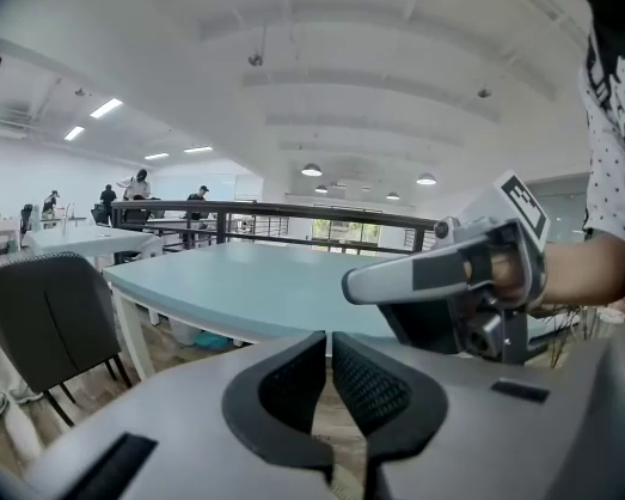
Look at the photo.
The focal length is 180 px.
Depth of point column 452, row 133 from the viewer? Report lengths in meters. approx. 3.32 m
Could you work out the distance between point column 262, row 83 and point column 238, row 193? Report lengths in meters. approx. 3.54 m
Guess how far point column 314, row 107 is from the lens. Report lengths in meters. approx. 3.58 m
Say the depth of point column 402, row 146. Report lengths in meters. approx. 4.48 m
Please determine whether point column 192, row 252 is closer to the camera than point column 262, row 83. yes
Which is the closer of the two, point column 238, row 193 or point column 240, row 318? point column 240, row 318
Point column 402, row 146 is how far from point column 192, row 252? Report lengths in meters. approx. 5.78 m
